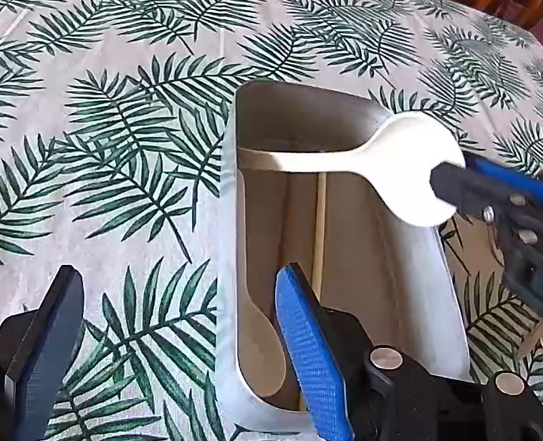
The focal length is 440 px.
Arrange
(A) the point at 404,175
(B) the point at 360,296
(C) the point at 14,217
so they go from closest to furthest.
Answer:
(A) the point at 404,175 → (C) the point at 14,217 → (B) the point at 360,296

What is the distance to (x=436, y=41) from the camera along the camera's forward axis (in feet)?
1.764

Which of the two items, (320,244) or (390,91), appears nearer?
(320,244)

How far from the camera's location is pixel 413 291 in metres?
0.266

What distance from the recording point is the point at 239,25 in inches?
16.60

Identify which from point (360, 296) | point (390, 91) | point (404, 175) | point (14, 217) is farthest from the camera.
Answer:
point (390, 91)

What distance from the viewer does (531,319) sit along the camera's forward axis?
0.995ft

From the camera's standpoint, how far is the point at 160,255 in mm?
251

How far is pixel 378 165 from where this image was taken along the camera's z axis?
21.4cm

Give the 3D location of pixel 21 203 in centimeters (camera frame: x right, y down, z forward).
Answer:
(-15.3, -0.7, 24.0)

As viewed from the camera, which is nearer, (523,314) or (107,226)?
(107,226)

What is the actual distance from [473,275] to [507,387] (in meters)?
0.256

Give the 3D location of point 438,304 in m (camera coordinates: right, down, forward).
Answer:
(0.096, 0.049, 0.236)

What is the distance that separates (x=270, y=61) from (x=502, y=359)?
32.3 cm

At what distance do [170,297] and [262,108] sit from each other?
14.3 centimetres

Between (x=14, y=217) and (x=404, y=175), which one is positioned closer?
(x=404, y=175)

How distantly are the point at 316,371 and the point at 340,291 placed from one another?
6.98 inches

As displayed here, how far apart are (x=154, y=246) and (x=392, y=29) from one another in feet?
1.428

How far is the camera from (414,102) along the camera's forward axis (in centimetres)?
42.4

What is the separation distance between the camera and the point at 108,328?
0.710 feet

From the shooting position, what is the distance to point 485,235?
34.1cm

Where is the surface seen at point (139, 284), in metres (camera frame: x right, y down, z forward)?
(-0.072, 0.037, 0.236)

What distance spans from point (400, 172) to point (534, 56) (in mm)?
667
